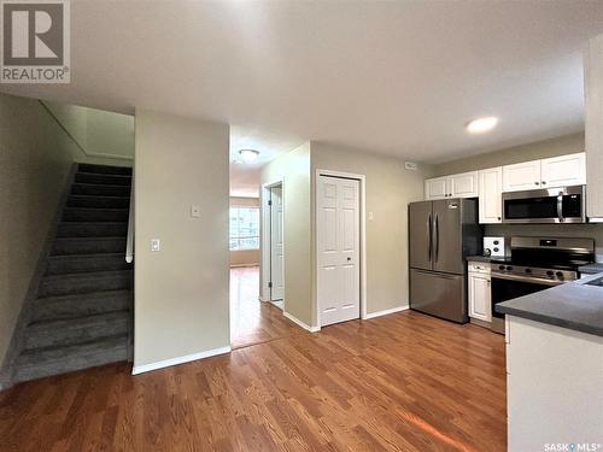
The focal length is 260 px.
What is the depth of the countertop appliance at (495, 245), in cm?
373.6
